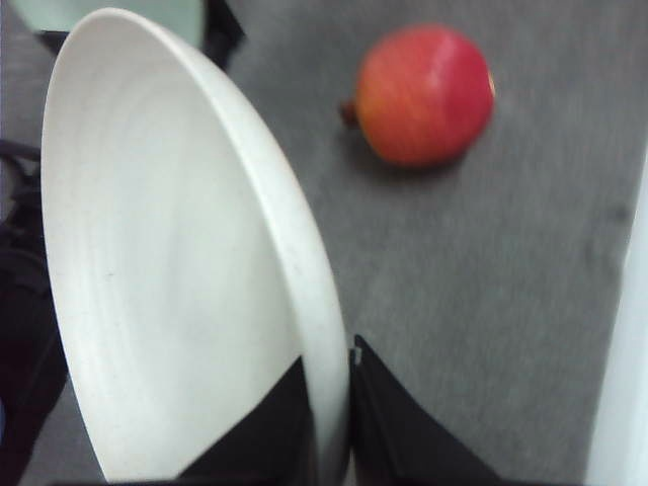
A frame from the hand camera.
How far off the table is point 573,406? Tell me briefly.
It's 0.0 cm up.

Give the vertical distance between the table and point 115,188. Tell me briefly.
It's 12.3 cm up.

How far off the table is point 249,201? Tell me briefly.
Its height is 15.5 cm.

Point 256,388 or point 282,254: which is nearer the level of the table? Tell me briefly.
It's point 256,388.

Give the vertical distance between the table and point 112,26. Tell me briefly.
It's 18.6 cm up.

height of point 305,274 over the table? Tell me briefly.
Its height is 19.0 cm.

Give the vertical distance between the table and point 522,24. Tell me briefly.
Its height is 0.0 cm.

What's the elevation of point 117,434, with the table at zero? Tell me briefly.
It's 7.7 cm up.

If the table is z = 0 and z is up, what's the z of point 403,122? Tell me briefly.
Its height is 5.6 cm.

